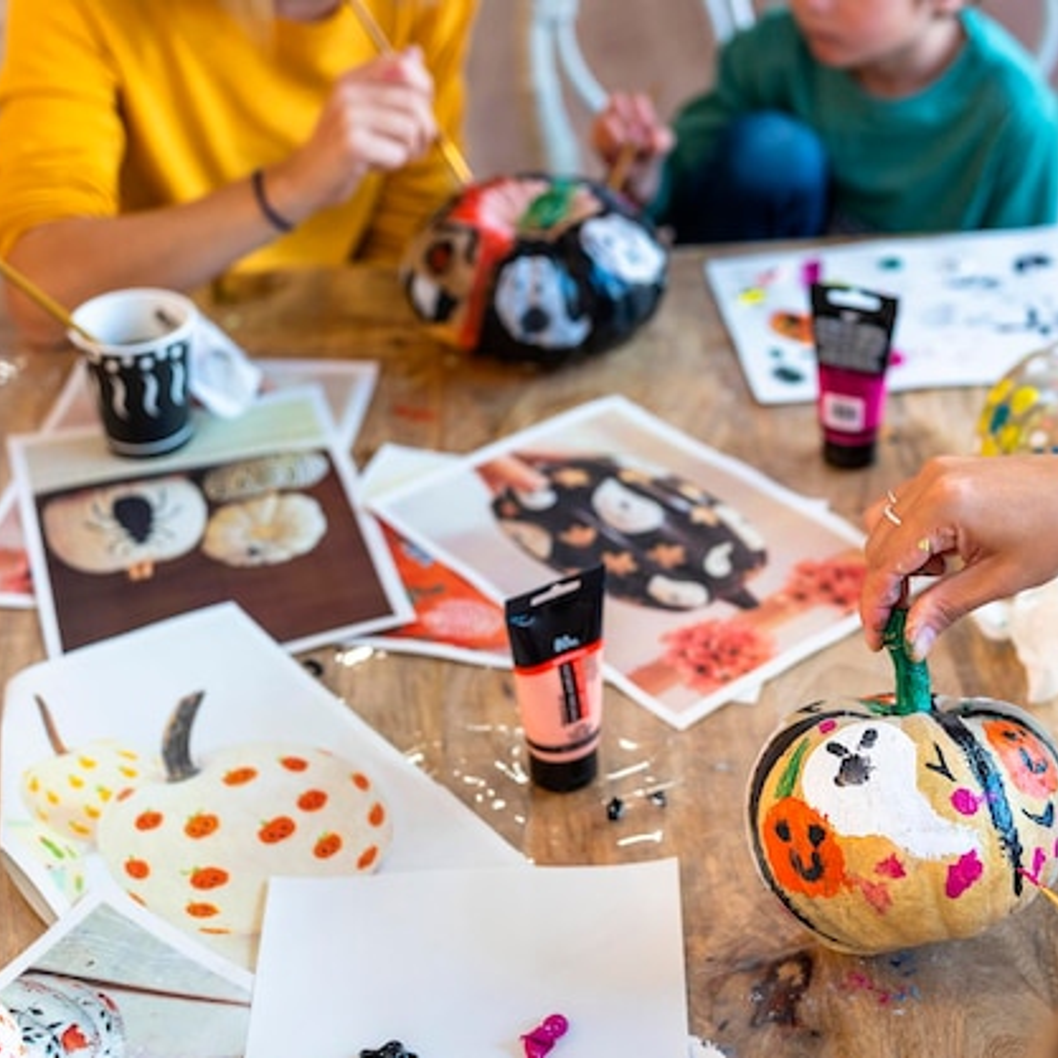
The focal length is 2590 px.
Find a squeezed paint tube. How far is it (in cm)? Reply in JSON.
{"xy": [559, 676], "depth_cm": 135.9}
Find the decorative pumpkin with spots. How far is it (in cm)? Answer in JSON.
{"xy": [907, 813], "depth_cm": 122.4}
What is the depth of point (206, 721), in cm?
142.3
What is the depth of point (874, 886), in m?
1.222
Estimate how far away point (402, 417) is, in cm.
169.7
